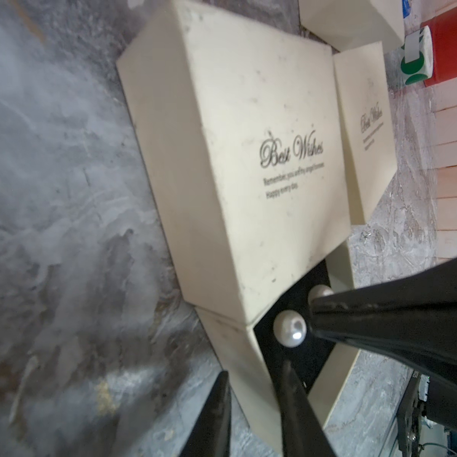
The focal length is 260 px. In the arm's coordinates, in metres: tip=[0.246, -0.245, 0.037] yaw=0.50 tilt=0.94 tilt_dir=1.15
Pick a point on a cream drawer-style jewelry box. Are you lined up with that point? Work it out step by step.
Cream drawer-style jewelry box: at (350, 24)
Going straight down, the gripper lands at: (255, 378)
Gap right in the image ≈ 0.082 m
Gap up in the image ≈ 0.175 m
Image right, in the arm's axes = (cos(yaw), sin(yaw)) = (cos(0.50), sin(0.50)) = (0.878, 0.479)
Image up, in the arm's axes = (-sin(yaw), cos(yaw)) = (-0.479, 0.878)
Move = gap right * image right + gap up * image up = 0.082 * (0.878, 0.479) + 0.175 * (-0.479, 0.878) = (-0.012, 0.193) m
Goal = tip + move = (0.246, -0.245) + (-0.012, 0.193) = (0.234, -0.052) m
Distance to move = sqrt((-0.012)^2 + 0.193^2) = 0.193 m
Lined up (within 0.02 m)? 0.193 >= 0.02, so no
